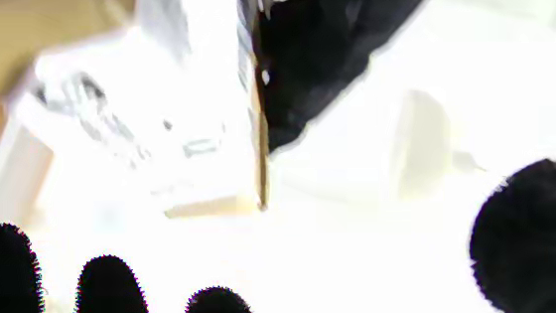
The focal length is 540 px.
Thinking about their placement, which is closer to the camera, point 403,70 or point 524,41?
point 403,70

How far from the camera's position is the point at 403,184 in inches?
25.32

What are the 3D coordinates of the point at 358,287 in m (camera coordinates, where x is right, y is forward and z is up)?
(0.078, 0.589, -0.136)

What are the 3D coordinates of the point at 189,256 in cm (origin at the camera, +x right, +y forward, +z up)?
(-9.3, 55.7, -10.5)

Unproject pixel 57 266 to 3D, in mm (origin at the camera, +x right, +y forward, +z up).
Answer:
(-223, 515, -113)

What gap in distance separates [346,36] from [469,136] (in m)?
0.56

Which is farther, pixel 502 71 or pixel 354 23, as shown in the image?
pixel 502 71

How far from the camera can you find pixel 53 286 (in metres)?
0.51

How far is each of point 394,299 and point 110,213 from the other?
305 mm

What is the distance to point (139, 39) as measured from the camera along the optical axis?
83mm

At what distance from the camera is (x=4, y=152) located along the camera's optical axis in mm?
540

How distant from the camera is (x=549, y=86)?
0.73 m

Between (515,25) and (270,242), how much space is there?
16.58 inches

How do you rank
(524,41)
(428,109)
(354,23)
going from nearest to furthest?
(354,23) < (428,109) < (524,41)

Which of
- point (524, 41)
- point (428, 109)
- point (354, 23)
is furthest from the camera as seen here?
point (524, 41)

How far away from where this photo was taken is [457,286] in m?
0.62

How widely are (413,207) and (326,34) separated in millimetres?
505

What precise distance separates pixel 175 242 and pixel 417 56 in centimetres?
37.1

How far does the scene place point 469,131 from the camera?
685 millimetres

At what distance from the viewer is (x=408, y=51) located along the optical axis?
0.71 meters

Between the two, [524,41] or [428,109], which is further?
[524,41]

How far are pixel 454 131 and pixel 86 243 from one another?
1.413 ft

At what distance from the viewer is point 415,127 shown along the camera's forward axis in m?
0.67
